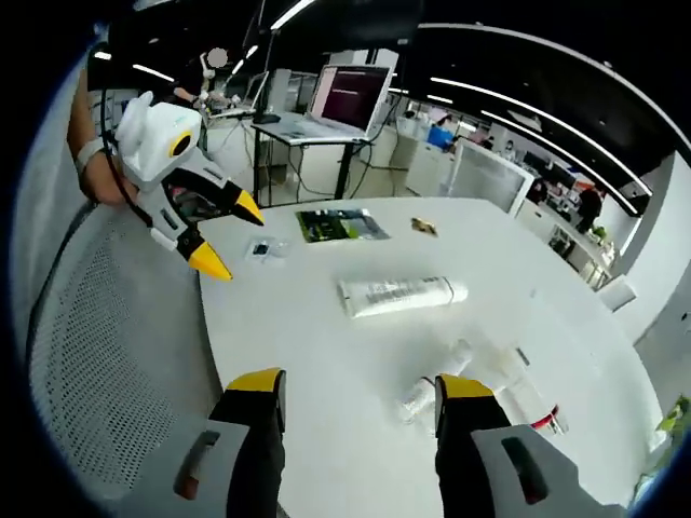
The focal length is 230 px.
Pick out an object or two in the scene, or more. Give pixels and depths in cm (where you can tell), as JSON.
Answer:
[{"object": "small wrapper", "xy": [424, 227], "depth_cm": 51.0}, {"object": "laptop", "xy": [346, 101], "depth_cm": 57.9}, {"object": "mesh chair", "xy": [108, 355]}, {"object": "green-and-black packet", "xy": [341, 225], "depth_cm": 42.4}, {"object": "small clear bottle", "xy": [429, 392]}, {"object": "red band", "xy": [545, 420]}]

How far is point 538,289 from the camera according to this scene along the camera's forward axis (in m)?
0.443

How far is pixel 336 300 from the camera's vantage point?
0.287 metres

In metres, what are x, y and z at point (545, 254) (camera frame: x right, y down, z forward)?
(0.726, -0.062, 0.673)

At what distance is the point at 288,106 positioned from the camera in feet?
11.955

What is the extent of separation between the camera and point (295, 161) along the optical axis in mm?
1798

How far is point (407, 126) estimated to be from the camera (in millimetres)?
2838

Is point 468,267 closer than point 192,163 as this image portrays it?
No

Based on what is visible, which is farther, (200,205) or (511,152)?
(511,152)

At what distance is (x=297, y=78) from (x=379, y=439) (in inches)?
208.90

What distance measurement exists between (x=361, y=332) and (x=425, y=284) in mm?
114

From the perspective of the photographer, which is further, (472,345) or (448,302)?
(448,302)

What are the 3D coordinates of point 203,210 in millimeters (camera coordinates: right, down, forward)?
(-1157, -439, 1369)

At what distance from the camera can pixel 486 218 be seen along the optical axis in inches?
28.44

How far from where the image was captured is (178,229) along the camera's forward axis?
15.7cm

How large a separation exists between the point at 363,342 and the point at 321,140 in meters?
0.494

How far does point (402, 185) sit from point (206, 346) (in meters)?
3.316

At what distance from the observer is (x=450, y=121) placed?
3825 millimetres
